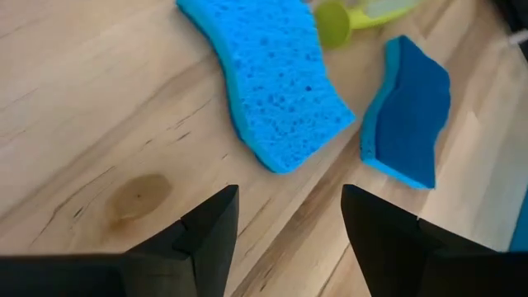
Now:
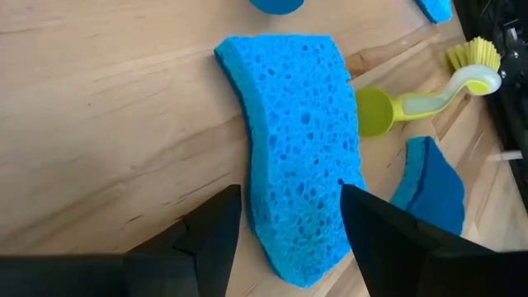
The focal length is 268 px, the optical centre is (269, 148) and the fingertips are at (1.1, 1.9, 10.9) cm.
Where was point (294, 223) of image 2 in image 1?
[269, 124]
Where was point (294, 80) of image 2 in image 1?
[248, 10]
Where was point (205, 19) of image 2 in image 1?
out of view
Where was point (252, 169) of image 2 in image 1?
[229, 92]
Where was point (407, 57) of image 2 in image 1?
out of view
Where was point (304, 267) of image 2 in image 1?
[284, 157]
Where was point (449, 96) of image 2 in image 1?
out of view
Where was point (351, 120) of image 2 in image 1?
[310, 34]
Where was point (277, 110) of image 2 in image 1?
[236, 38]
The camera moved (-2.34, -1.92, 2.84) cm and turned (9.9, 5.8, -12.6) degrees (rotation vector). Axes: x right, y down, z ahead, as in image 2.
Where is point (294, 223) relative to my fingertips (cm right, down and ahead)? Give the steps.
Match in image 1: (269, 124)
Lens distortion: small
Without the rotation = (269, 124) rotated by (-9.9, -5.8, 12.6) degrees = (242, 168)
Shift in y = 168 - 223 = -55 px
Pixels from centre = 168 - 148 = 20 px
Depth = (focal length * move down - pixels from centre * move ahead) / shift = (268 * (-1.92) - 20 * 2.84) / (-55) = (-514.56 - 56.8) / (-55) = -571.36 / (-55) = 10.4 cm
Right of the camera = (x - centre x) * depth / focal length = (294 - 269) * 10.4 / 268 = 1.0 cm
Down from the camera = (y - centre y) * depth / focal length = (223 - 148) * 10.4 / 268 = 2.9 cm
From the fingertips = (right, down, depth) - fingertips = (1.0, 2.9, 10.4) - (1.1, 1.9, 10.9) = (-0.1, 1.0, -0.5) cm
Would the fingertips close on that exact spot? yes
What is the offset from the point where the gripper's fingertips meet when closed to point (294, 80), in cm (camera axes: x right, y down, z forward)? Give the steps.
Match in image 1: (248, 10)
Lens distortion: small
Without the rotation = (248, 10) rotated by (-9.9, -5.8, 12.6) degrees = (247, 59)
Shift in x = 247 - 294 = -47 px
Pixels from centre = 247 - 269 = -22 px
Depth = (focal length * move right - pixels from centre * move ahead) / shift = (268 * (-2.34) - (-22) * 2.84) / (-47) = (-627.12 - (-62.48)) / (-47) = -564.64 / (-47) = 12.0 cm
Right of the camera = (x - centre x) * depth / focal length = (294 - 269) * 12.0 / 268 = 1.1 cm
Down from the camera = (y - centre y) * depth / focal length = (80 - 148) * 12.0 / 268 = -3.0 cm
From the fingertips = (right, down, depth) - fingertips = (1.1, -3.0, 12.0) - (1.1, 1.9, 10.9) = (0.0, -4.9, 1.1) cm
Would the fingertips close on that exact spot? no
